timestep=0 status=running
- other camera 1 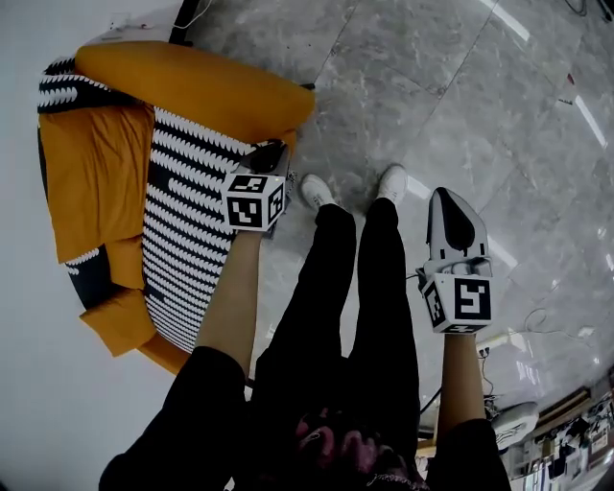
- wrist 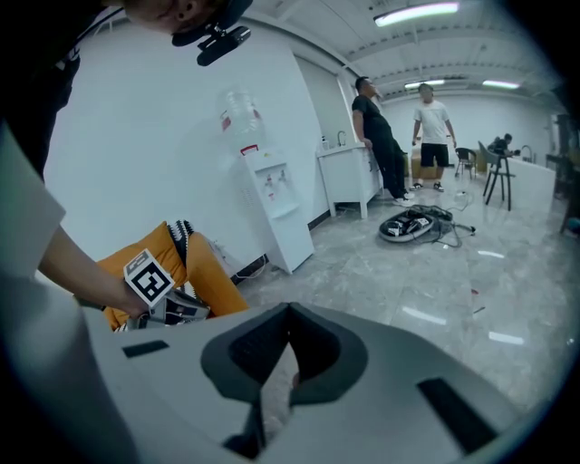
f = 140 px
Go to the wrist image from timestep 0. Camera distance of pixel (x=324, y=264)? ~38.6 inches.
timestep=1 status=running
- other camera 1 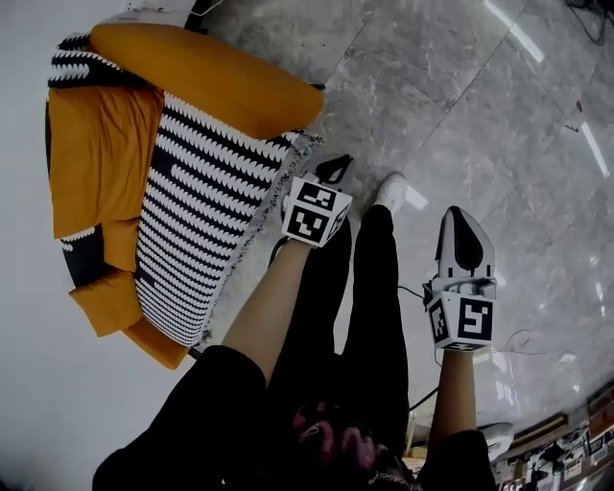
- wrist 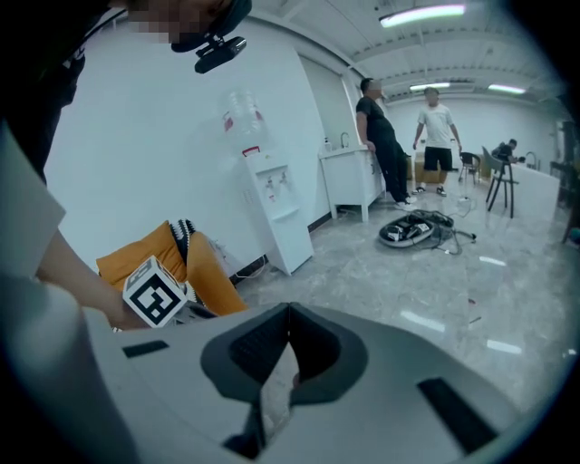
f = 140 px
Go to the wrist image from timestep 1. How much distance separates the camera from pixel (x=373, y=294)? ~25.9 inches.
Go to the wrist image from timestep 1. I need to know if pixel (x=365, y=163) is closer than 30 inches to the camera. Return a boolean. False
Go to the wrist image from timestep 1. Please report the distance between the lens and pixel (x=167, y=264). ~21.6 inches.
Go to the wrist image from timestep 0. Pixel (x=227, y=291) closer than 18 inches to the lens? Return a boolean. True
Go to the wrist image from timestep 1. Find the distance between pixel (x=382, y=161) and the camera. ~49.7 inches.
